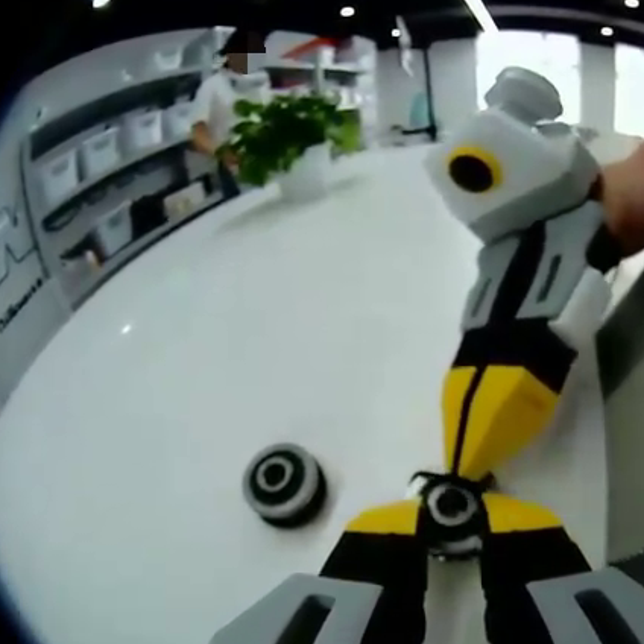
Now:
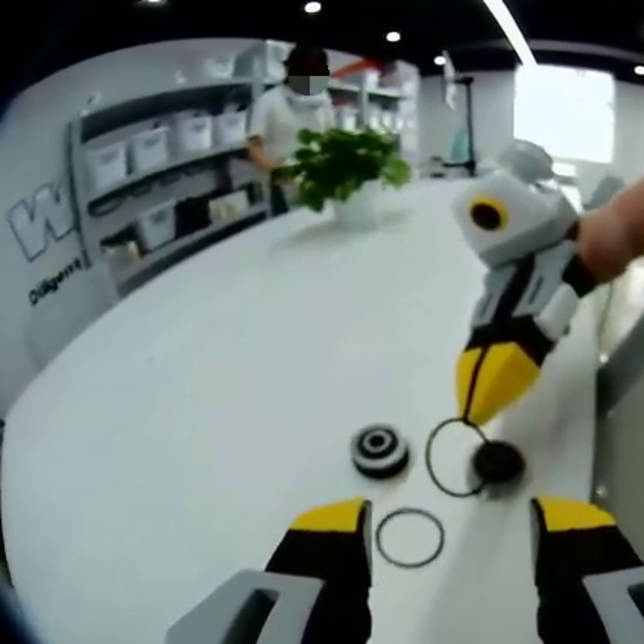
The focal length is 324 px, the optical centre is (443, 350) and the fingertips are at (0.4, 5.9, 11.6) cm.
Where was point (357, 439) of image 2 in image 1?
[252, 471]
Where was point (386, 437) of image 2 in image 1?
[287, 467]
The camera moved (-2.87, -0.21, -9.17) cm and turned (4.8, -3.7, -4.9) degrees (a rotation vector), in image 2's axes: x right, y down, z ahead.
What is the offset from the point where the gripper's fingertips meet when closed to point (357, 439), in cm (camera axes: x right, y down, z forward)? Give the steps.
Same point in image 1: (252, 471)
Lens distortion: too large to triangulate
Depth ≈ 22.7 cm
Right of the camera ≈ -6.4 cm
Down from the camera ≈ 6.6 cm
From the fingertips = (right, down, depth) - fingertips = (-6.4, 6.6, 22.7) - (0.4, 5.9, 11.6) = (-6.8, 0.7, 11.1) cm
Would closing now pinch that exact spot? no
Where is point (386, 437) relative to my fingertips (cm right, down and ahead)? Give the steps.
Same point in image 1: (287, 467)
Lens distortion: too large to triangulate
Depth ≈ 22.7 cm
Right of the camera ≈ -4.2 cm
Down from the camera ≈ 6.4 cm
From the fingertips = (right, down, depth) - fingertips = (-4.2, 6.4, 22.7) - (0.4, 5.9, 11.6) = (-4.6, 0.5, 11.1) cm
Would closing now pinch that exact spot? no
